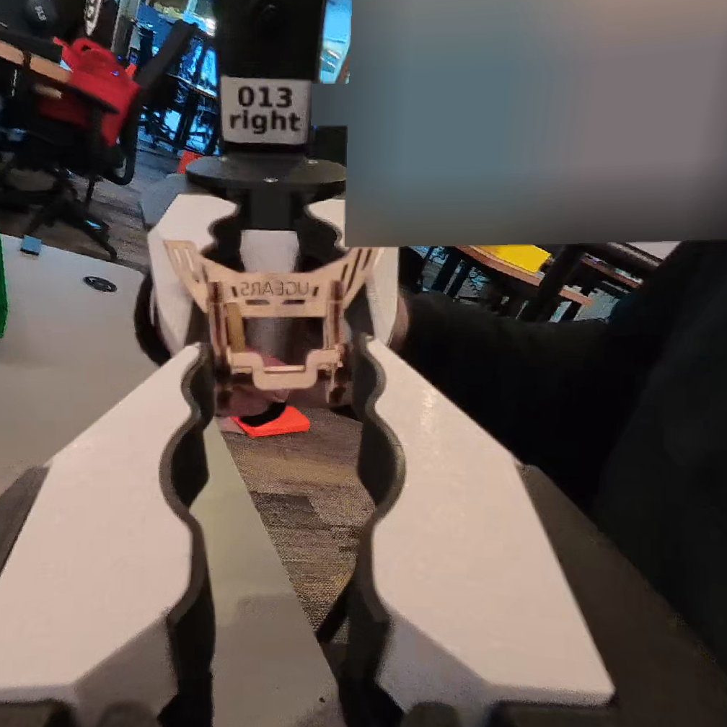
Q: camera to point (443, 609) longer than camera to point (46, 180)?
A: no
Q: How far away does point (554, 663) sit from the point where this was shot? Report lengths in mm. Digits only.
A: 66
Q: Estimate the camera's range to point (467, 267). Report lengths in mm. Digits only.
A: 3390
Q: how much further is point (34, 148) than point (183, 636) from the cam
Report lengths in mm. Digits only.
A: 2171
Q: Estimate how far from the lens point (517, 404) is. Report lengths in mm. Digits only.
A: 382
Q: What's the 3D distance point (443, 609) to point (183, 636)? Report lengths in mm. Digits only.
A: 32
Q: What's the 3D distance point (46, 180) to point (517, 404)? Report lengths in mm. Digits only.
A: 3386
